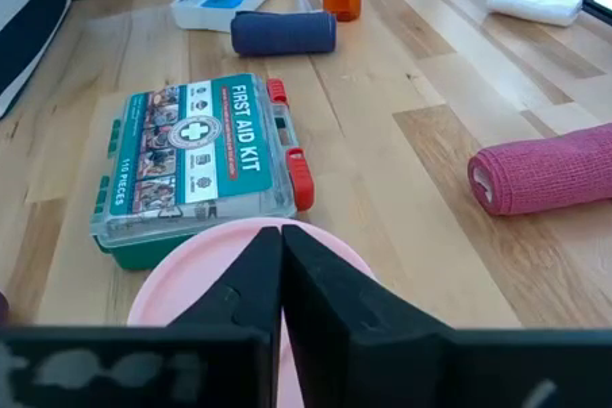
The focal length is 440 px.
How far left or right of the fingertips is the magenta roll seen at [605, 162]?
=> right 20.5 cm
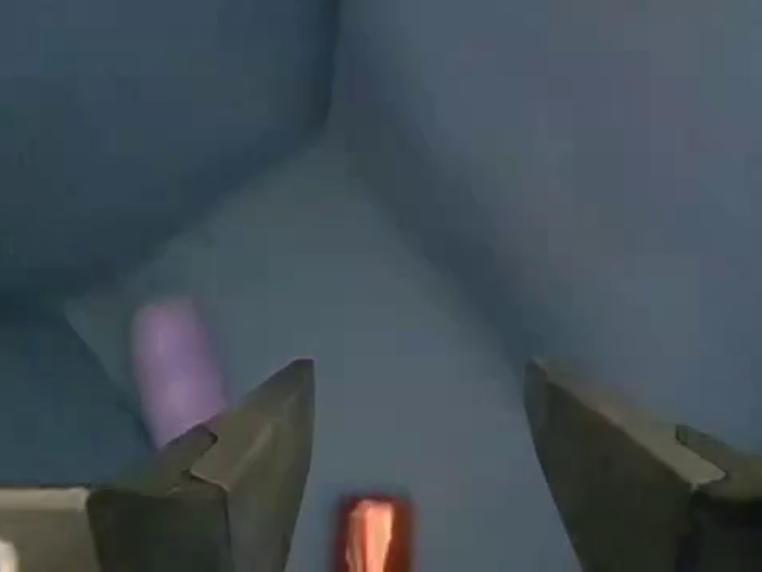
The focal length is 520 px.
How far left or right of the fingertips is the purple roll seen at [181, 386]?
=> left 11.0 cm
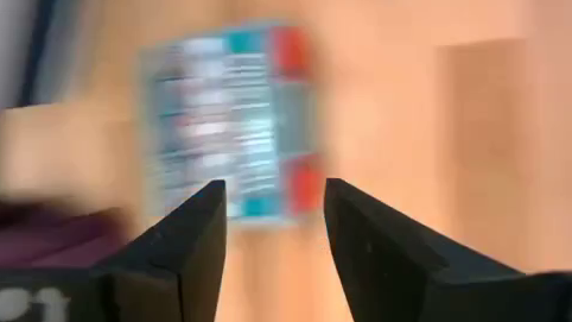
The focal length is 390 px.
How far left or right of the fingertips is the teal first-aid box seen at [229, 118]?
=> left 2.1 cm
